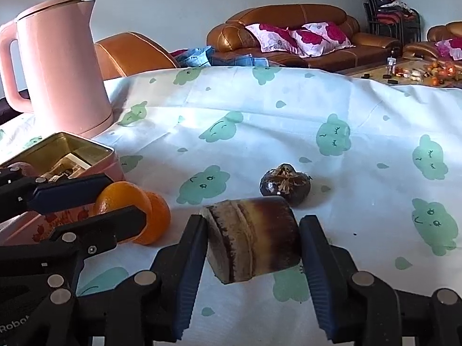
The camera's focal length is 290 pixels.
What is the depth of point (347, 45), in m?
2.876
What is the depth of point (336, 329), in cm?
6.3
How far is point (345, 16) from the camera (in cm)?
332.7
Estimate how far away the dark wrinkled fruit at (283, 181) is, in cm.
25.4
